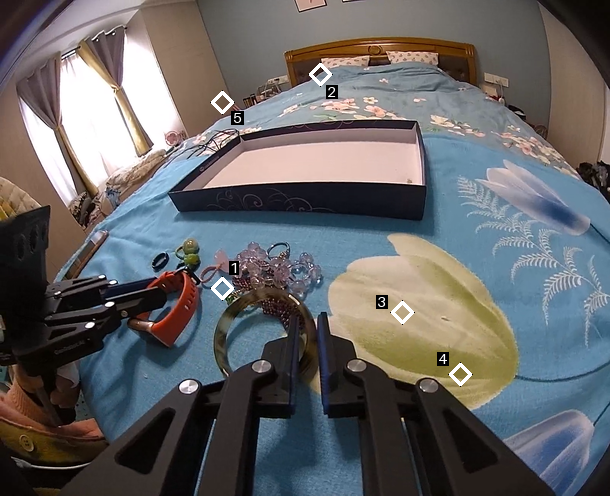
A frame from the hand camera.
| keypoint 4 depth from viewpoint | 0.090 metres. |
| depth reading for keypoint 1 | 0.170 metres. |
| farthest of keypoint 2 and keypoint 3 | Keypoint 2. |
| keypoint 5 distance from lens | 2.244 metres. |
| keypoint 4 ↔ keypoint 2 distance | 2.215 metres. |
